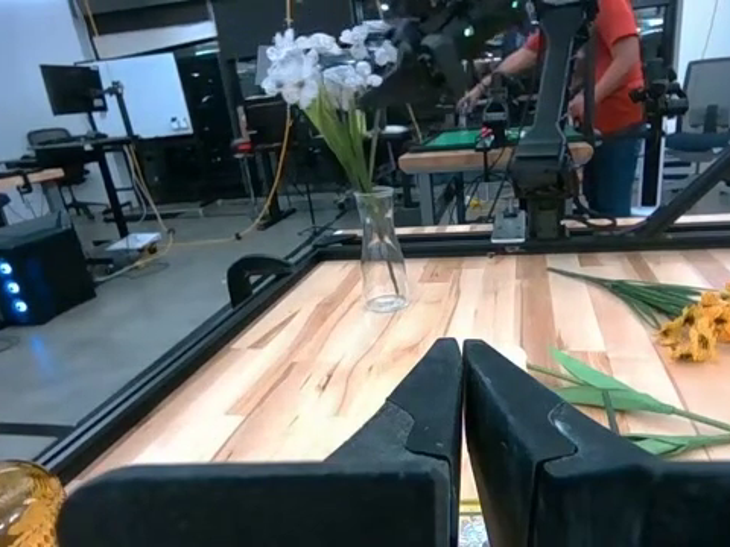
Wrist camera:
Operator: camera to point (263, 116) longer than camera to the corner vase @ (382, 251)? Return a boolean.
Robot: True
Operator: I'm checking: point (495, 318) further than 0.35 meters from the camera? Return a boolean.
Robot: True
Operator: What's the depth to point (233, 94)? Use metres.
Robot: I'd say 5.38 meters.
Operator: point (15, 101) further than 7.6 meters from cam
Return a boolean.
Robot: False
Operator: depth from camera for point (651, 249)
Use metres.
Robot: It's roughly 0.68 meters from the lens.
